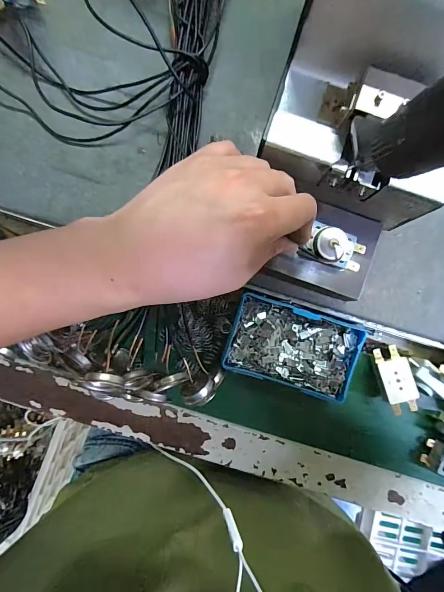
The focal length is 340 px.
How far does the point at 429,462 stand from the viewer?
31.6cm

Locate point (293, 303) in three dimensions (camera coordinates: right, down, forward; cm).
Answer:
(6.3, 0.7, 30.2)

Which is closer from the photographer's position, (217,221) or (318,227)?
(217,221)

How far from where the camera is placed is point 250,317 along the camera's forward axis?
30.6 cm

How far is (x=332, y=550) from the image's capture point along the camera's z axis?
29.6 centimetres

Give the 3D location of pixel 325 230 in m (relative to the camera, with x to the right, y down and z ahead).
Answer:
(0.079, -0.049, 0.257)

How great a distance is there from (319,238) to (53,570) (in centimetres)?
27.5

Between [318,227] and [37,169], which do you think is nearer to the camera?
[318,227]

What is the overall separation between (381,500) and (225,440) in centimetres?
15.7

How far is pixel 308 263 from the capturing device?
0.27 m

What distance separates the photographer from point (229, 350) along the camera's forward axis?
0.30 m

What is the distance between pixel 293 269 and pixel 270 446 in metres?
0.17

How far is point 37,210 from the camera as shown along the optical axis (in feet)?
0.94

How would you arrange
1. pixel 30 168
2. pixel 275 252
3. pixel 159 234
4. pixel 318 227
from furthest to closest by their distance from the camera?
pixel 30 168 > pixel 318 227 > pixel 275 252 > pixel 159 234

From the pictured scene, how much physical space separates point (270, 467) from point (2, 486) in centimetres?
66.9

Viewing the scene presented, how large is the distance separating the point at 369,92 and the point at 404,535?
2.036 feet

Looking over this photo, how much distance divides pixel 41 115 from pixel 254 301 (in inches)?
9.59

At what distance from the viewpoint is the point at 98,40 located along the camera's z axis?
0.30 m

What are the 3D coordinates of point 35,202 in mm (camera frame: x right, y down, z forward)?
(-158, -79, 288)

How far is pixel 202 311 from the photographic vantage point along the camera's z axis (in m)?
0.32

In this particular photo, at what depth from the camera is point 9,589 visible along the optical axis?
179mm

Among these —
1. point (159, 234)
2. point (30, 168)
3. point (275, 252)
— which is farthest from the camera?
point (30, 168)

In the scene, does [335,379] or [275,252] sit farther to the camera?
[335,379]
